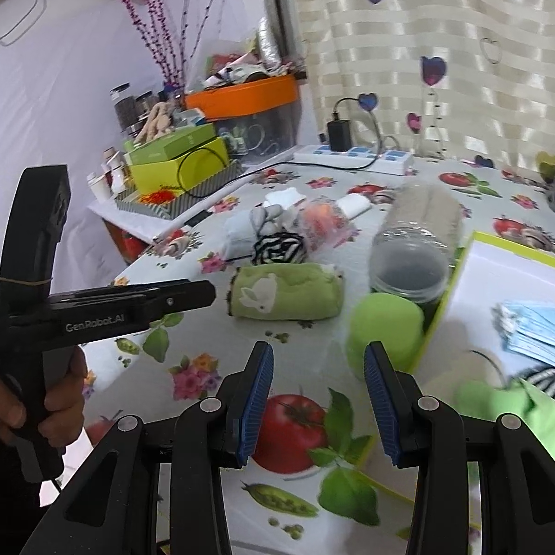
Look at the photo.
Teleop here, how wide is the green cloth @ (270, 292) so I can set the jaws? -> ~55 millimetres
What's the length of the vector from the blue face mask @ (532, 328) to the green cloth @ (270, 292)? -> ~235 millimetres
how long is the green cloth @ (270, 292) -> ~110 millimetres
